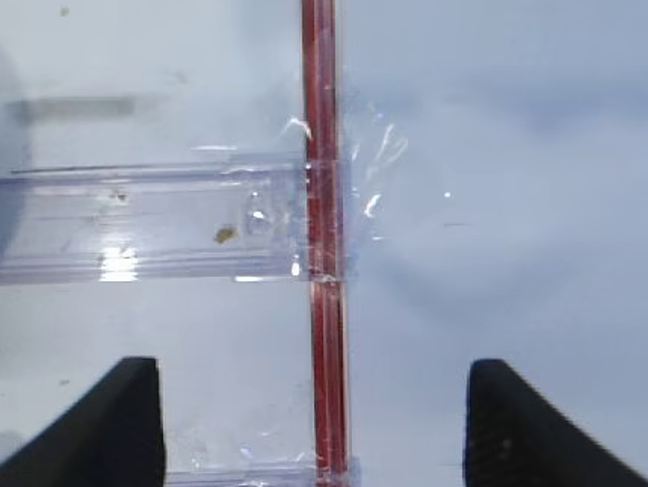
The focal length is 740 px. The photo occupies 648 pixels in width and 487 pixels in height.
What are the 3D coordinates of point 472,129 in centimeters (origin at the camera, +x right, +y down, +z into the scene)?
(4.6, -3.6, 22.9)

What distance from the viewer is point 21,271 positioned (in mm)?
240

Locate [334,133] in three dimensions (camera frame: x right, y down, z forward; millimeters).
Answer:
(3, -34, 229)

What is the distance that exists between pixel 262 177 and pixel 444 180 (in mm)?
58

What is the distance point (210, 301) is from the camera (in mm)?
244

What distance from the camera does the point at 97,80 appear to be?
0.224 metres

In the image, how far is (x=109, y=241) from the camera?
0.238 m

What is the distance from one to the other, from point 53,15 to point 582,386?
0.206 meters

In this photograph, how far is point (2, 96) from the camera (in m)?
0.225

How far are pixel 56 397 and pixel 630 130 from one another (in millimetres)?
206

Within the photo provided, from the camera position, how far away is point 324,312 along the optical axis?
0.245 m

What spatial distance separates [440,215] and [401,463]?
0.291ft

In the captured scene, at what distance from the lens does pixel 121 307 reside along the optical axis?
0.800ft

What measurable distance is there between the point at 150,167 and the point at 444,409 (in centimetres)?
15.6

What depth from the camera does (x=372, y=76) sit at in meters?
0.224

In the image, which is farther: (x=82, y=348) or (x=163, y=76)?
(x=82, y=348)

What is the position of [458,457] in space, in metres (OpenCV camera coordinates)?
(0.016, 0.025, 0.088)

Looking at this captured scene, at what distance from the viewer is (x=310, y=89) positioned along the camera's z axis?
0.738 ft

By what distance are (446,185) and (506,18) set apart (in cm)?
5.3

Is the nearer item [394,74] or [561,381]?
[394,74]

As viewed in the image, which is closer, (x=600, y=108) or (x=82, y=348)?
(x=600, y=108)
